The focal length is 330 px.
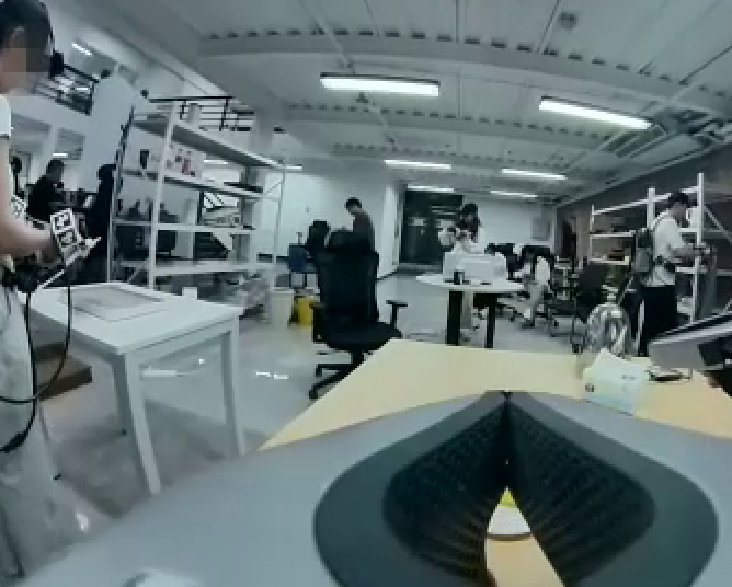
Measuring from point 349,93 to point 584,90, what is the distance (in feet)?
9.25

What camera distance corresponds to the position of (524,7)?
160.3 cm

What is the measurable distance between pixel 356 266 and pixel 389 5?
2024mm

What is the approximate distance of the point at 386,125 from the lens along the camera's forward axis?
14.036 feet

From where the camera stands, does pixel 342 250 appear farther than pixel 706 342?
Yes

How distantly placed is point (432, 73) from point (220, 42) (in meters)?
2.19

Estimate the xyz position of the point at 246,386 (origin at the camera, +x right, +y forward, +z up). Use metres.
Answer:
(-0.857, 2.475, -0.655)

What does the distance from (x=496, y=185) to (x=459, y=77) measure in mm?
2223

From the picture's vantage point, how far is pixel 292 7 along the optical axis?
2.24m

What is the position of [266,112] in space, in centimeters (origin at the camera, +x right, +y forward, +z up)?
(-148.9, 429.0, 234.5)

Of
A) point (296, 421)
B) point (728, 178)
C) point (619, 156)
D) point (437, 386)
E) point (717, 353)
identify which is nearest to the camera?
point (717, 353)

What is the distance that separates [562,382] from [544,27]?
258.4cm

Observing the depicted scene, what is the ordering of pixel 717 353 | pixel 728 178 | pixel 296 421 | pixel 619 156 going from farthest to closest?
pixel 619 156 > pixel 728 178 > pixel 296 421 > pixel 717 353

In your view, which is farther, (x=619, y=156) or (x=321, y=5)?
(x=619, y=156)

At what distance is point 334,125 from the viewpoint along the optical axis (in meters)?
4.76

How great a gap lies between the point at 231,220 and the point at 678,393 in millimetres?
4045

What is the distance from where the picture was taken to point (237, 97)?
148.53 inches

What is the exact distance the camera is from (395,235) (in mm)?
5565

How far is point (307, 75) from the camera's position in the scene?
350.0 centimetres

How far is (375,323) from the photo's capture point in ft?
8.40

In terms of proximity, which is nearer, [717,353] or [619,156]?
[717,353]

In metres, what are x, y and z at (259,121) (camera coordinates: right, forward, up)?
(-1.551, 4.282, 2.204)

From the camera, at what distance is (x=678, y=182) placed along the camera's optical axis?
8.969 feet
